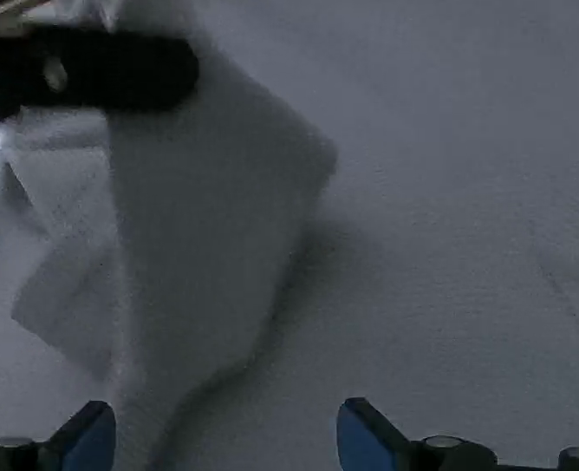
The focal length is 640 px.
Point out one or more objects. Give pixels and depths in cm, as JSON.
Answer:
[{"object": "grey T-shirt", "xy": [535, 153], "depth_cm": 21.9}]

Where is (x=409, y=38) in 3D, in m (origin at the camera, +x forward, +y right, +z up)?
(0.267, 0.052, 0.084)

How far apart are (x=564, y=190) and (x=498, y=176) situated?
24 mm

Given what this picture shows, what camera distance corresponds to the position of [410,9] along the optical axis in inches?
10.87

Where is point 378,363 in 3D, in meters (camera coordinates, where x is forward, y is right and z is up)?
(0.205, 0.029, -0.041)

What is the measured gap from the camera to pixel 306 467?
0.194 metres

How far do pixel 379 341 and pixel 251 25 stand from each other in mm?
176

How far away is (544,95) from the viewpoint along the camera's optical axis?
0.229 meters

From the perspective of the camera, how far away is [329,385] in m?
0.206

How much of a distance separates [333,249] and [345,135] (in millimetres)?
51

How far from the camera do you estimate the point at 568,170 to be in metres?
0.211

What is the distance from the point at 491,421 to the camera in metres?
0.184

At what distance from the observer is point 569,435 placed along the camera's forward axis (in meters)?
0.173

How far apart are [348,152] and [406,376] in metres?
0.092

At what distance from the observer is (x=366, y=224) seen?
230 millimetres
